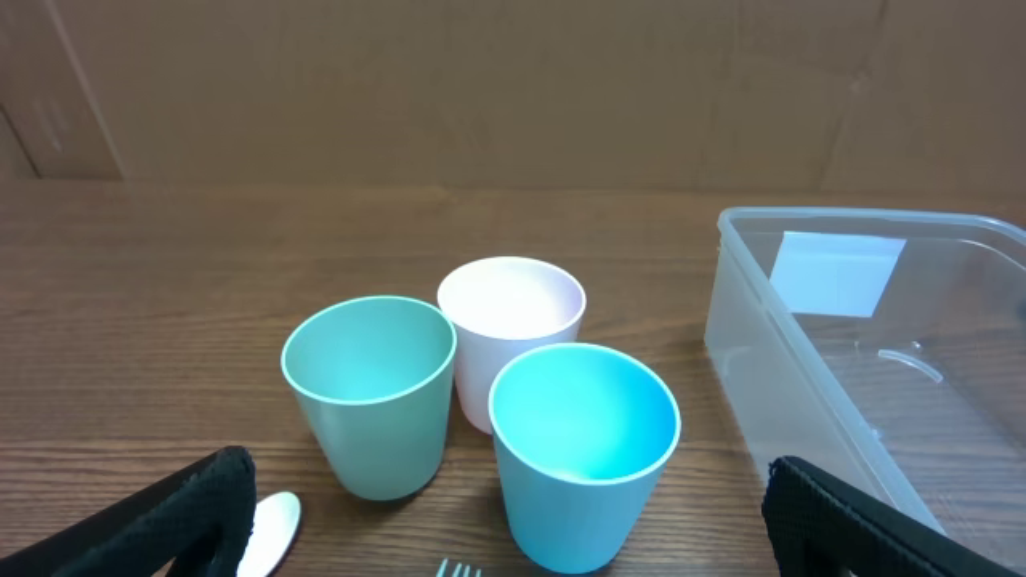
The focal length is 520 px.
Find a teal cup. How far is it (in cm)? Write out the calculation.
Position in the image: (369, 353)
Edge pixels: (343, 302), (432, 476)
Size in the image = √((432 − 343)² + (476 − 302)²) = 195 px
Real size ≈ 10.0 cm
Distance = focal length × real size ÷ size in the image = 520 × 10.0 ÷ 195 = 26.7 cm
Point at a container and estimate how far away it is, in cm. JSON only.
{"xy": [868, 326], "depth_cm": 37.1}
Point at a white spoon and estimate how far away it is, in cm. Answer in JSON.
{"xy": [276, 518], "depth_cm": 24.9}
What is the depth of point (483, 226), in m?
0.521
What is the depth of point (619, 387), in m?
0.239
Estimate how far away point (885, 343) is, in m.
0.377
